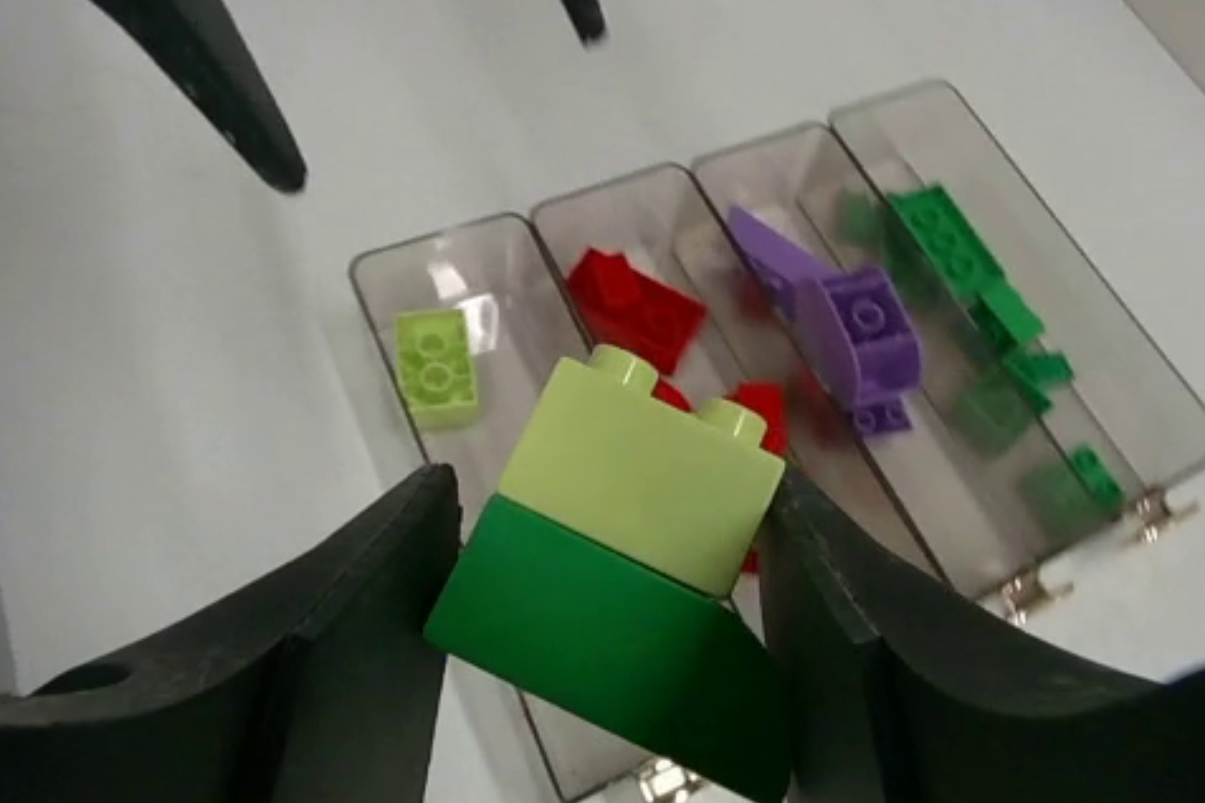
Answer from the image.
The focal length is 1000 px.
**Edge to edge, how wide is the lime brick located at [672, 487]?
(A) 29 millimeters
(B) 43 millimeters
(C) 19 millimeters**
(C) 19 millimeters

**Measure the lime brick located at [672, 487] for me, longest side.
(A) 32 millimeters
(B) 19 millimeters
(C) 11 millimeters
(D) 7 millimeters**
(A) 32 millimeters

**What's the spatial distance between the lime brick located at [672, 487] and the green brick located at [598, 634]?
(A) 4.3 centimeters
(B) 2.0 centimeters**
(B) 2.0 centimeters

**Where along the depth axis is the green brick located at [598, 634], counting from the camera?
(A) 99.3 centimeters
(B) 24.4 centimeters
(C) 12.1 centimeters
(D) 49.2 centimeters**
(C) 12.1 centimeters

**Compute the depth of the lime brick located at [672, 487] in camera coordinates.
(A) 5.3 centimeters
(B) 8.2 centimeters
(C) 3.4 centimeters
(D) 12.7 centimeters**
(D) 12.7 centimeters

